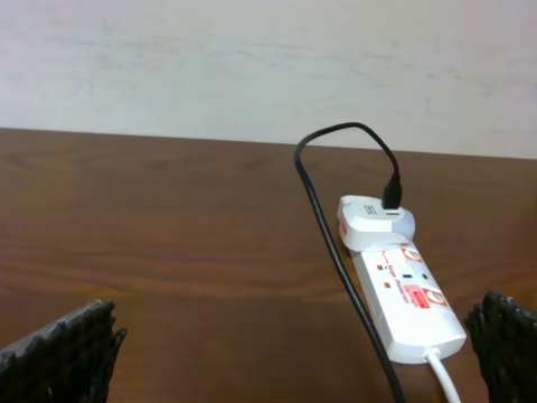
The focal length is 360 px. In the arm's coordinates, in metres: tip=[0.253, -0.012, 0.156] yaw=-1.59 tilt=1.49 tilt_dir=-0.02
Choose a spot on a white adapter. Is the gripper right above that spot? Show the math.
White adapter: pixel (415, 319)
Spot straight below the gripper: below the picture
Gap right in the picture ≈ 0.110 m
Gap up in the picture ≈ 0.135 m
Picture right, in the arm's axes = (cos(yaw), sin(yaw)) = (cos(-1.59), sin(-1.59)) = (-0.019, -1.000)
Picture up, in the arm's axes = (-sin(yaw), cos(yaw)) = (1.000, -0.019)
Move = gap right × picture right + gap up × picture up = 0.110 × (-0.019, -1.000) + 0.135 × (1.000, -0.019) = (0.133, -0.113) m
New position = tip + move = (0.253, -0.012) + (0.133, -0.113) = (0.386, -0.125) m
Distance to move = √(0.133² + (-0.113)²) = 0.175 m
Lined up (within 0.02 m)? 0.175 ≥ 0.02, so no
